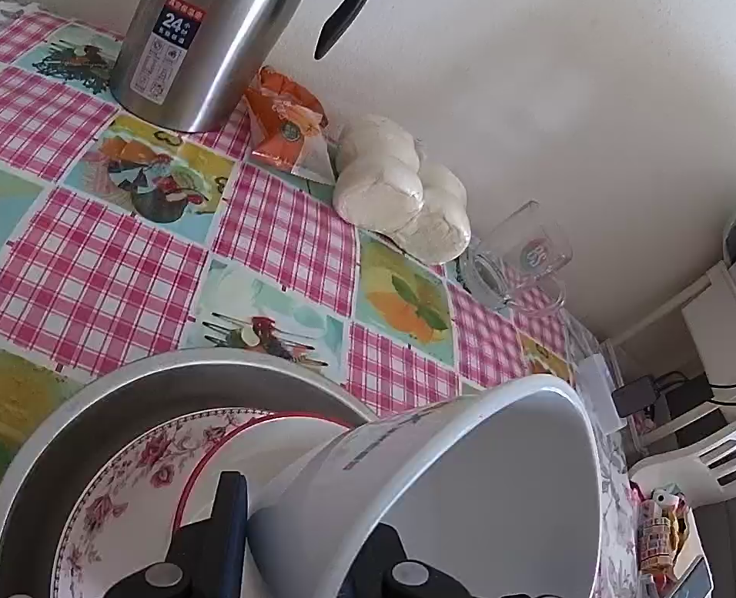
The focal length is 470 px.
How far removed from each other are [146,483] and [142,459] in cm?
1.3

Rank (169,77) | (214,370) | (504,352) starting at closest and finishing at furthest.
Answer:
(214,370)
(169,77)
(504,352)

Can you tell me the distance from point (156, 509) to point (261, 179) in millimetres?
308

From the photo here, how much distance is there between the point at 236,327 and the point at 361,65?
0.37 metres

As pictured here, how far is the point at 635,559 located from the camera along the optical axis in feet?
1.72

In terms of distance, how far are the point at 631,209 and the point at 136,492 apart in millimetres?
730

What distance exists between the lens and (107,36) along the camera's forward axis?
406 mm

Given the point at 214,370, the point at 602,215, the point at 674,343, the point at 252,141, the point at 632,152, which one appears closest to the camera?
the point at 214,370

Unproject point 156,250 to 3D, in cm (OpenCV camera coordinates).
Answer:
(-14.2, -3.6, 29.8)

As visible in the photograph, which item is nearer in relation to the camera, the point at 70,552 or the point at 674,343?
the point at 70,552

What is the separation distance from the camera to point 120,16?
418 millimetres

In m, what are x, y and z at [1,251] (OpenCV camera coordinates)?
(-0.216, -0.037, 0.221)

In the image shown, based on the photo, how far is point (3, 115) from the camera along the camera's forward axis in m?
0.27

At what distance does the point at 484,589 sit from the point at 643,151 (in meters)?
0.64

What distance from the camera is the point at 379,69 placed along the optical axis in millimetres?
513

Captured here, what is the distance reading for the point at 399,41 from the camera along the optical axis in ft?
1.60

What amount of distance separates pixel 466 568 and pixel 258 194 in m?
0.34

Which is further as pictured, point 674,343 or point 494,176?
point 674,343

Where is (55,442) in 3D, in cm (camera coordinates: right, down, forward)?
(-11.6, 5.2, 14.3)

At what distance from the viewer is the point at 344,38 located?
1.584 feet

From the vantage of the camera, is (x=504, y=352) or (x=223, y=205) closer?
(x=223, y=205)

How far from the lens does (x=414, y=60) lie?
19.85 inches

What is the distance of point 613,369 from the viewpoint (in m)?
0.76
